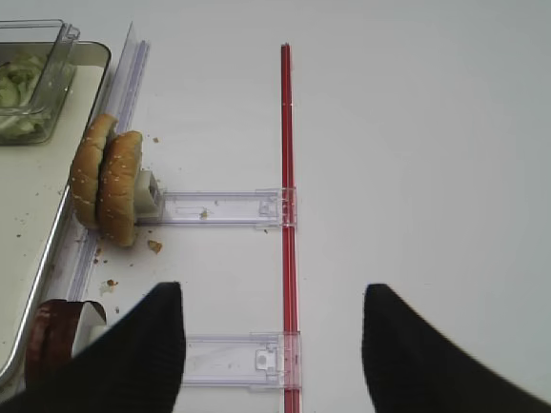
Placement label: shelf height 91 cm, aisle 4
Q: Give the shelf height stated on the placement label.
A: 91 cm
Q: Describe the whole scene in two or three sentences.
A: A pale work surface has a thin red strip running down it and clear plastic tracks to the left of the strip. Golden-brown bun pieces stand on edge at the left, with a darker round item below them and a clear container of green food in the upper left corner. Two dark, blurry gripper fingers show at the bottom.
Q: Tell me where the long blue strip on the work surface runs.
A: The long strip is red, not blue, and it runs from top to bottom near the middle of the photo.
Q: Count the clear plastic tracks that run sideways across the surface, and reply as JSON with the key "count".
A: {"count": 2}
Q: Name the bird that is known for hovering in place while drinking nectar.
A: The hummingbird
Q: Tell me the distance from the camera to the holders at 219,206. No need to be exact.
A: 12 in
